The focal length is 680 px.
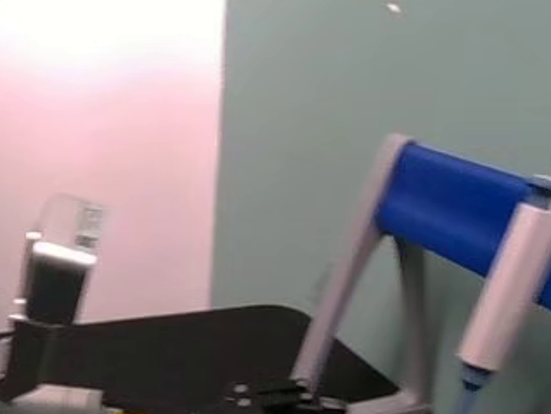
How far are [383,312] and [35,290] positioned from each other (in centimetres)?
53.1

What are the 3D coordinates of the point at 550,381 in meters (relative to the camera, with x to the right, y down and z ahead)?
(0.221, 0.142, 0.549)

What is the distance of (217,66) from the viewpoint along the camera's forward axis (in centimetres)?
106.9

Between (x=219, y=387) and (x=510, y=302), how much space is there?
0.349 meters

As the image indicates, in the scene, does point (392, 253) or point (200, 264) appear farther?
point (200, 264)

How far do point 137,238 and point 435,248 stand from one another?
26.69 inches

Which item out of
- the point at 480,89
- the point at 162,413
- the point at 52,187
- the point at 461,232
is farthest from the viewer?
the point at 52,187

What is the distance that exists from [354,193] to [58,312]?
1.784ft

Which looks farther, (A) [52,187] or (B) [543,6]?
(A) [52,187]

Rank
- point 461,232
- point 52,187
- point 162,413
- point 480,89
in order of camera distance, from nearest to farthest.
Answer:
point 162,413, point 461,232, point 480,89, point 52,187

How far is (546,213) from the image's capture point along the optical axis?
400mm

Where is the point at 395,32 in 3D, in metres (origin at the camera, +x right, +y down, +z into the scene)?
(0.119, -0.172, 0.709)

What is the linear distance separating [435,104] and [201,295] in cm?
63.1

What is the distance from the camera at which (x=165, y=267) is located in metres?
1.123

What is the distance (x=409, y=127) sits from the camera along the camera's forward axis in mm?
693

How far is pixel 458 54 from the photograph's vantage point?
63.1 centimetres

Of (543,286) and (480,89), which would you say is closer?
(543,286)

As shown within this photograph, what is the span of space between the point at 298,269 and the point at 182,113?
0.329 meters

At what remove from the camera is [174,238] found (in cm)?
111.7

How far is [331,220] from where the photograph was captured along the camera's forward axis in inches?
32.46

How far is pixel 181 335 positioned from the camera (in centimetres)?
76.4

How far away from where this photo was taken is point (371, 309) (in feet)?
2.493

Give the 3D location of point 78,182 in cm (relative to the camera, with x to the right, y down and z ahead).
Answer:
(-29.5, -3.5, 101.8)
